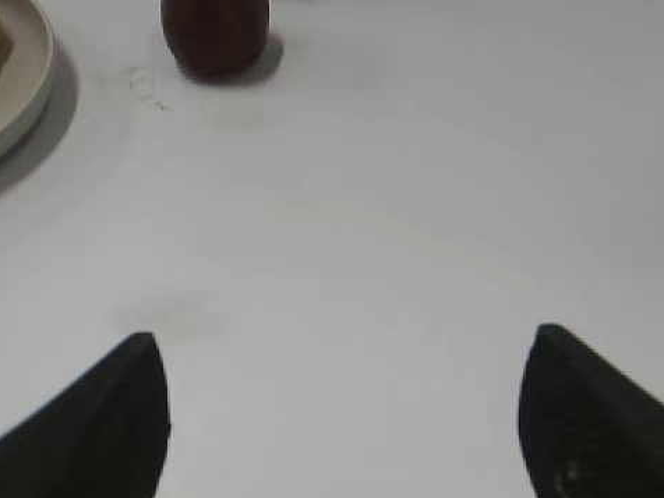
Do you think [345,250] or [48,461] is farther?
[345,250]

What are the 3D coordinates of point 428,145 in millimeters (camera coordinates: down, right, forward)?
(-71, 67, 466)

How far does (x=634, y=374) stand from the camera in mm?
366

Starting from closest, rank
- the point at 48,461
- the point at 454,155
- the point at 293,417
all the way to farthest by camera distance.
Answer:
the point at 48,461 → the point at 293,417 → the point at 454,155

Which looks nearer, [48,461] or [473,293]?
[48,461]

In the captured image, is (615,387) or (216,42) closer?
(615,387)

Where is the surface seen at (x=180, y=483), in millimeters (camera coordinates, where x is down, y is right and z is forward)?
(112, -72, 332)

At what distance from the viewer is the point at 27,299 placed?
39.5 centimetres

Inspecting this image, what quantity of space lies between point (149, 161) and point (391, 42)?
211 mm

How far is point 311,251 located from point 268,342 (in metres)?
0.066

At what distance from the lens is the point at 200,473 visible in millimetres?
335

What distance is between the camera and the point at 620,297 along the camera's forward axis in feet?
1.288

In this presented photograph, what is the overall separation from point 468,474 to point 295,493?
8.4 cm

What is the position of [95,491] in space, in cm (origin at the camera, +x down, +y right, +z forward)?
(3.2, -3.1, 9.2)

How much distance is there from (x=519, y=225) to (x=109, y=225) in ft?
0.833

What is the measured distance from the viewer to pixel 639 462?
0.079 metres

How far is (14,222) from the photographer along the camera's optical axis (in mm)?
428

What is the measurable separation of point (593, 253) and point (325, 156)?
182 mm

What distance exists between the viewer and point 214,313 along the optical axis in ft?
1.271

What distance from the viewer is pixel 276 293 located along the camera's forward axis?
395mm

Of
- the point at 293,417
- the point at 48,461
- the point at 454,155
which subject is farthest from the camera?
the point at 454,155

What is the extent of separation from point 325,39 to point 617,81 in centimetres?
22.4

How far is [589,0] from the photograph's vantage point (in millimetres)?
571
